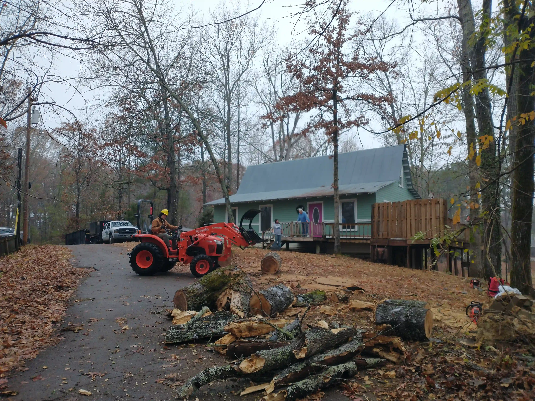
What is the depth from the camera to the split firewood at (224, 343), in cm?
586.7
